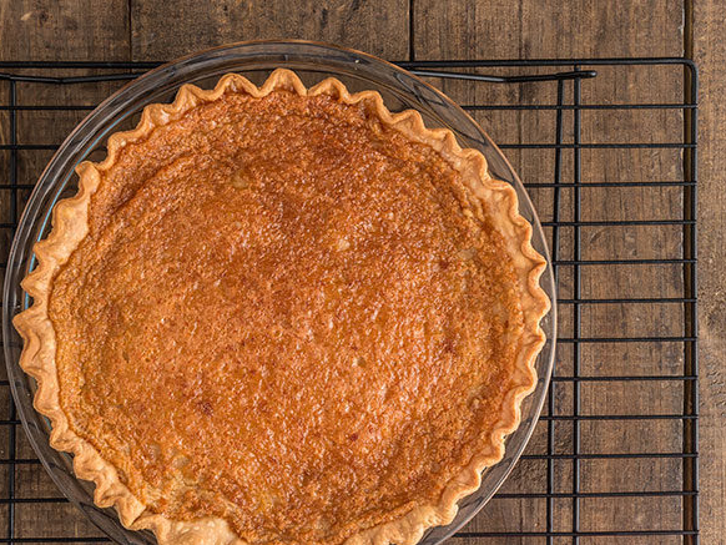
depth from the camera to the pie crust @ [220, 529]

~388 mm

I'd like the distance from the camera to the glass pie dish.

~406 mm

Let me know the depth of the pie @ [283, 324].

~381 mm

